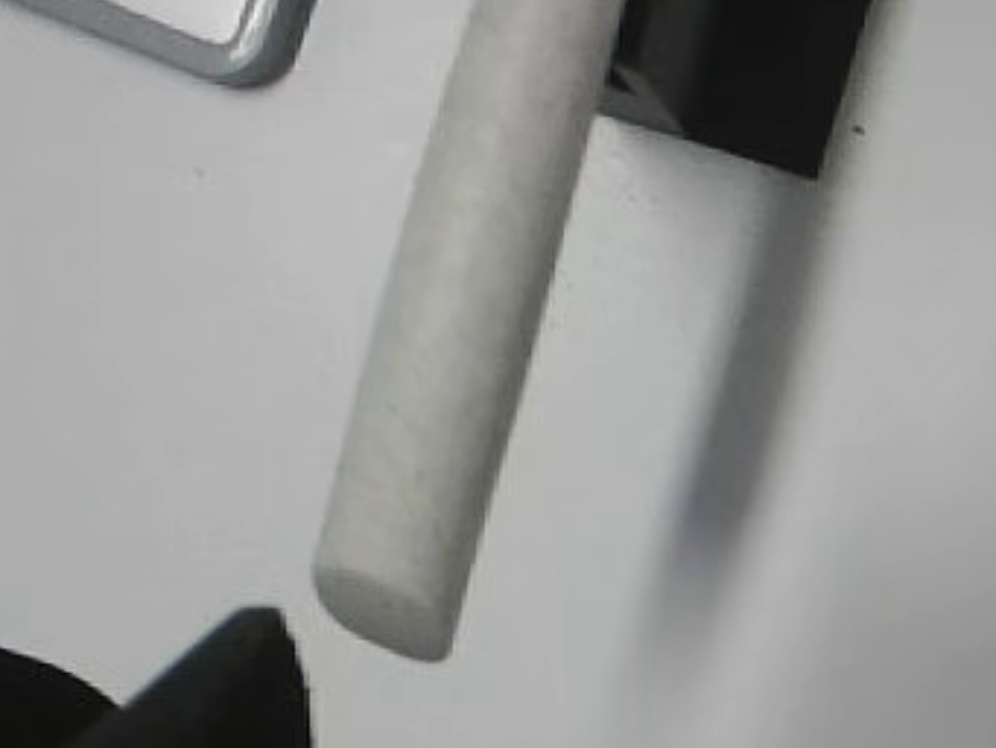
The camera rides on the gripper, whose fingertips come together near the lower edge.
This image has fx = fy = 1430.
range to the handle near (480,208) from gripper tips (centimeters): 7.9
